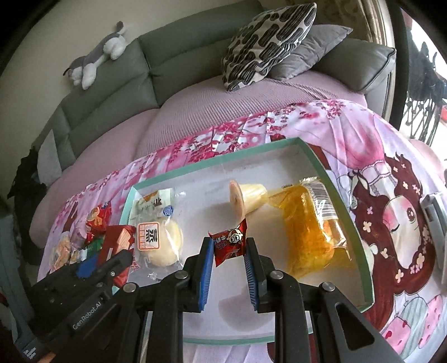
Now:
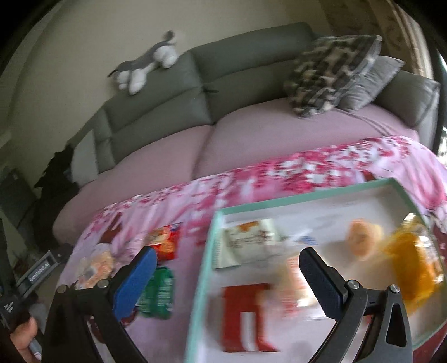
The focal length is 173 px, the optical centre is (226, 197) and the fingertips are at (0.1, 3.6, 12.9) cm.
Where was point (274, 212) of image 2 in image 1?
[175, 182]
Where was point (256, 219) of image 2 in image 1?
[158, 189]
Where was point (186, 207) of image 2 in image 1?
[119, 188]
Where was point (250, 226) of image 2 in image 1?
[152, 196]
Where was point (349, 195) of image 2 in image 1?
[247, 159]
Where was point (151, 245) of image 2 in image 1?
[88, 221]
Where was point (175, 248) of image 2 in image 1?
[105, 222]
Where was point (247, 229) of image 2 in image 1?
[149, 199]
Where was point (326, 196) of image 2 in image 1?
[220, 162]
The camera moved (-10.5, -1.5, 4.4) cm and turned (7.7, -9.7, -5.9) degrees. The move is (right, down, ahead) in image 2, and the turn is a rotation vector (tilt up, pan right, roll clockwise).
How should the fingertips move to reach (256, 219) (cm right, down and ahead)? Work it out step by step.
Same point in image 1: (158, 189)
Lens distortion: too large to triangulate
Depth ~ 24.6 cm
Right of the camera ~ 4.4 cm
Down from the camera ~ 3.2 cm
Offset = (right, down, depth) - fingertips = (4.4, 3.2, 24.6) - (0.1, 3.6, 12.9) = (4.3, -0.4, 11.7) cm
Between the fingers? no
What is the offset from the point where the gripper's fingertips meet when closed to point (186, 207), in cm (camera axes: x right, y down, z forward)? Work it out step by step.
Same point in image 1: (119, 188)
Lens distortion: too large to triangulate
Depth ~ 33.6 cm
Right of the camera ~ -7.9 cm
Down from the camera ~ 2.1 cm
Offset = (right, down, depth) - fingertips = (-7.9, 2.1, 33.6) - (0.1, 3.6, 12.9) = (-8.0, -1.5, 20.7) cm
Between the fingers? no
